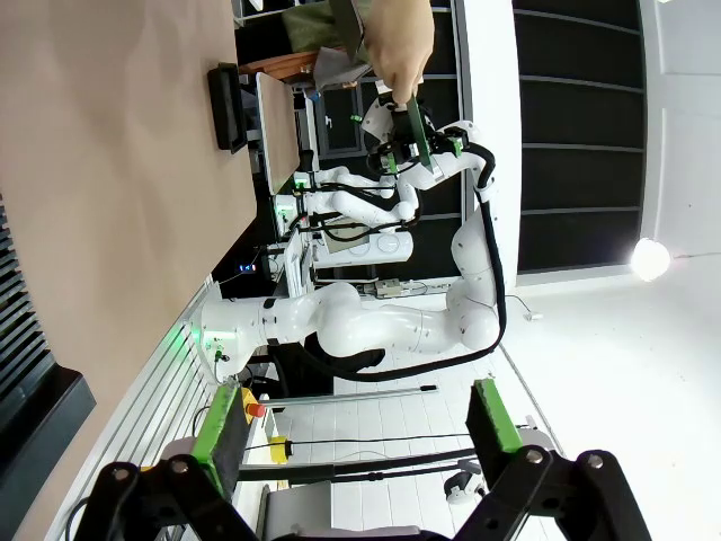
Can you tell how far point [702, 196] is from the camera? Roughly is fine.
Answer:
142 inches
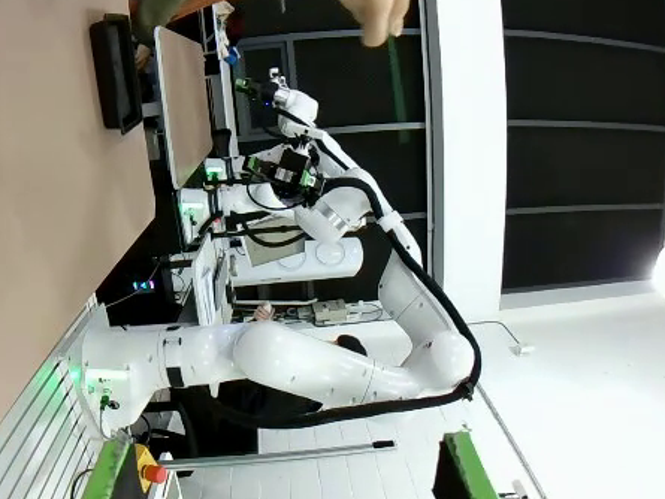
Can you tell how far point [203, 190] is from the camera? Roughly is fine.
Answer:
82 inches
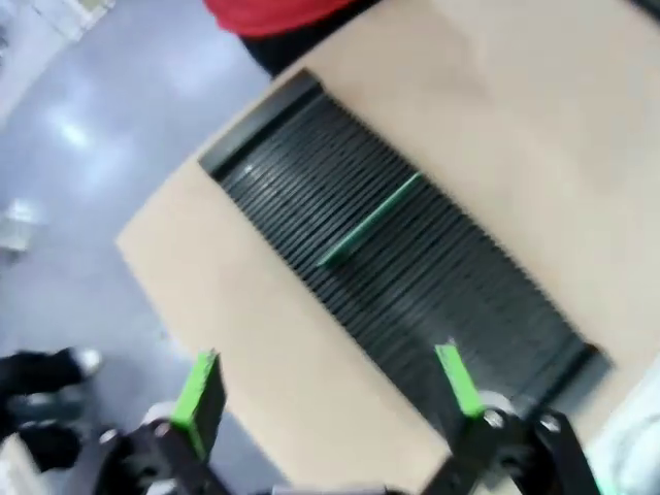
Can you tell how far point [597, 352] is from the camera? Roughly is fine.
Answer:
11 inches
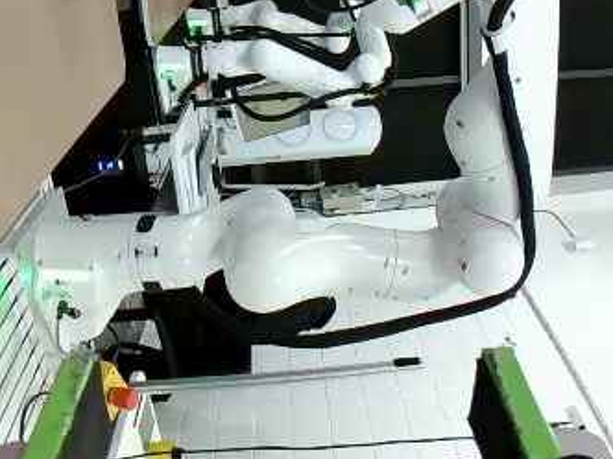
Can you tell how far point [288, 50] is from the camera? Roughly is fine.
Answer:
78 inches
